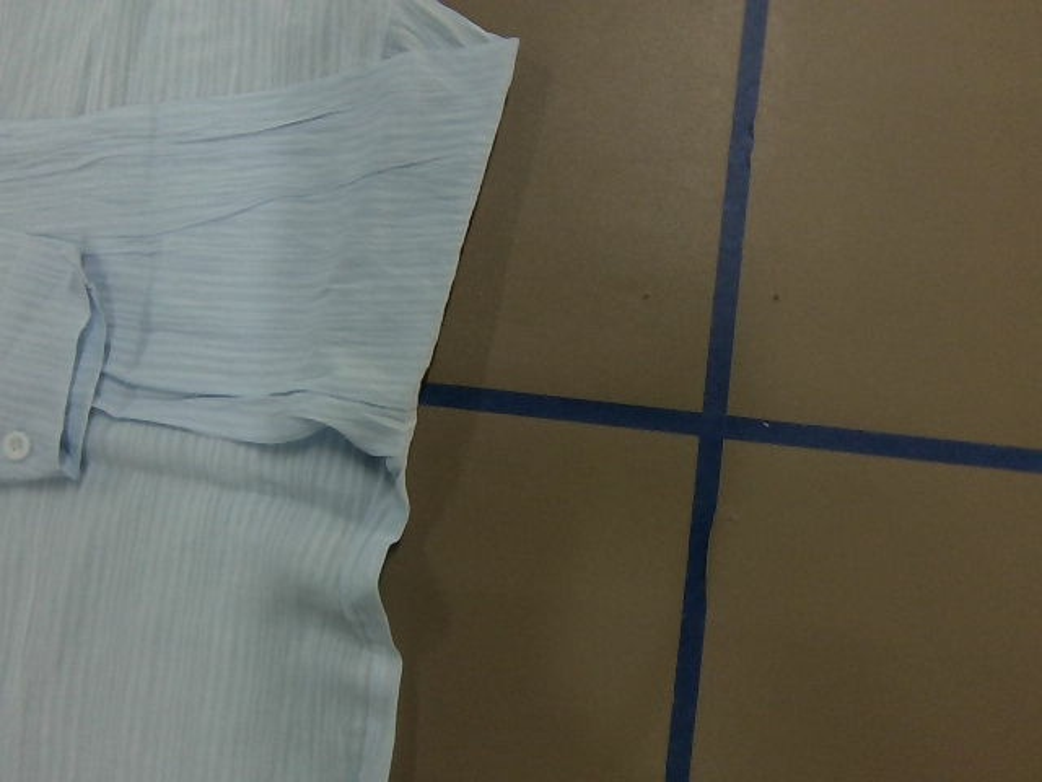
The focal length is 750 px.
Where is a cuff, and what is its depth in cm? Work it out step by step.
Position in the image: (52, 325)
Edge pixels: (52, 240), (52, 476)
Size in the image = 476 - 240 = 236 px
Actual size: about 10.4 cm
Depth = focal length * actual size / size in the image = 750 * 10.4 / 236 = 33.1 cm
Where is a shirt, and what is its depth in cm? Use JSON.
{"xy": [240, 191], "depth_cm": 33.0}
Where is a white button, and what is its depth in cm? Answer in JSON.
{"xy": [17, 440], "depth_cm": 32.2}
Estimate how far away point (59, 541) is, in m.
0.319
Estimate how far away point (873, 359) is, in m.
0.313
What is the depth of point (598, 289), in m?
0.321
